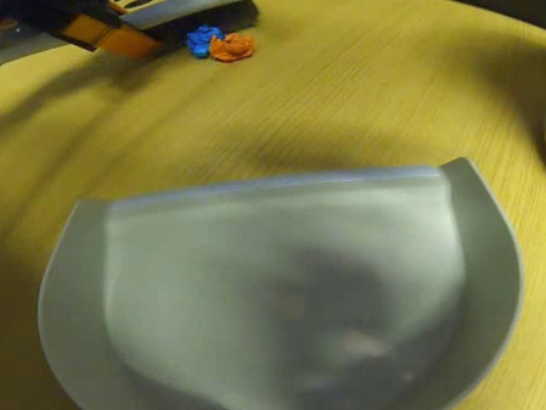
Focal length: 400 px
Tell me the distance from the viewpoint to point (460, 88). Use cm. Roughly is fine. 27 cm.
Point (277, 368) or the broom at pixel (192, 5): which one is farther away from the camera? The broom at pixel (192, 5).
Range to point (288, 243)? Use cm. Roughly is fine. 18 cm.
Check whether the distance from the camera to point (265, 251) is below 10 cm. No.
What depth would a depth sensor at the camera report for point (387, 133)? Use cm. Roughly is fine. 24 cm.
